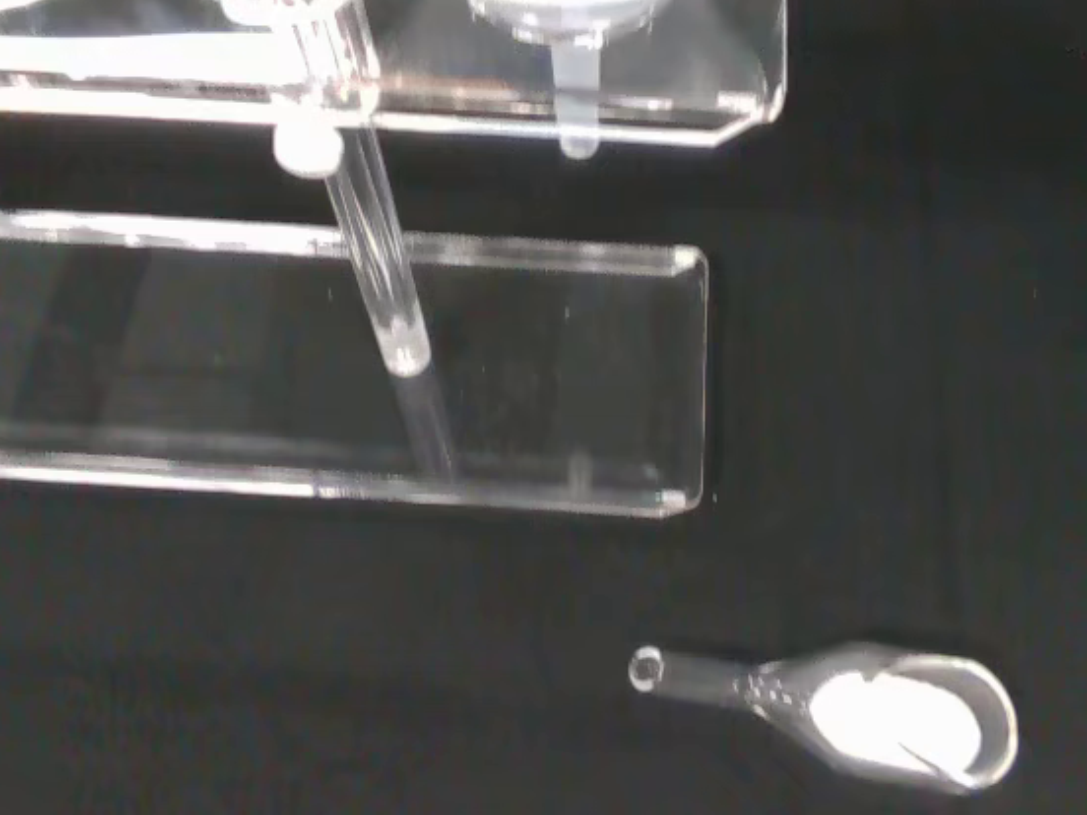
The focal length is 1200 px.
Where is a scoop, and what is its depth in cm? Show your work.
Location: (875, 717)
Edges: (631, 664), (1016, 737)
Size in the image = √((1016 − 631)² + (737 − 664)²) = 392 px
Real size ≈ 10.7 cm
Depth = focal length × real size / size in the image = 1200 × 10.7 / 392 = 32.8 cm
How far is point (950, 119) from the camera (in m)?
0.450
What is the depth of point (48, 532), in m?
0.377
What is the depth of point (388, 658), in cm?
35.6
